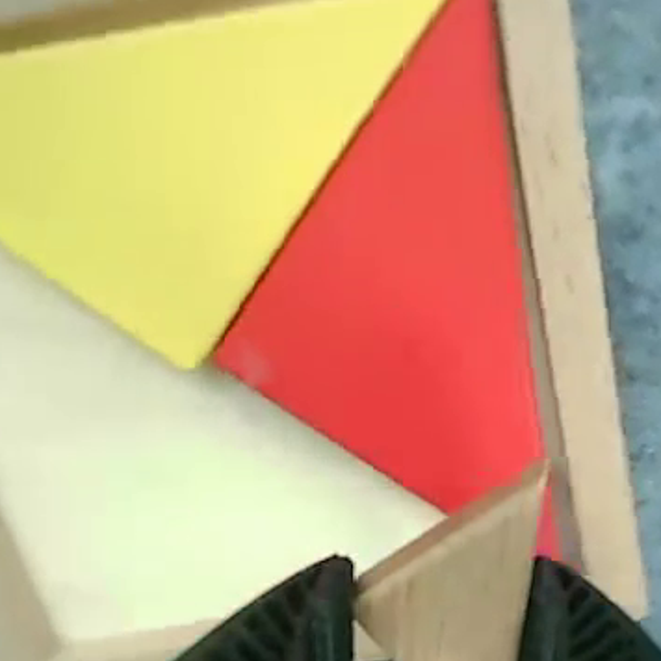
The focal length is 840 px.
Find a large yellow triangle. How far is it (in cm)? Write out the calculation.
Position in the image: (142, 156)
Endpoints: (129, 30), (191, 366)
Size in the image = sqrt((191 - 129)^2 + (366 - 30)^2) = 342 px
Actual size ≈ 4.7 cm
Depth = focal length * actual size / size in the image = 840 * 4.7 / 342 = 11.5 cm
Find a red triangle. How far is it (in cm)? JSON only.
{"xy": [385, 325], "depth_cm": 12.5}
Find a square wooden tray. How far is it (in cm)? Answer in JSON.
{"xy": [567, 299], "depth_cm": 12.2}
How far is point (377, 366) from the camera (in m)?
0.13
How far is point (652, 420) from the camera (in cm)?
13.6
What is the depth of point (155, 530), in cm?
15.0
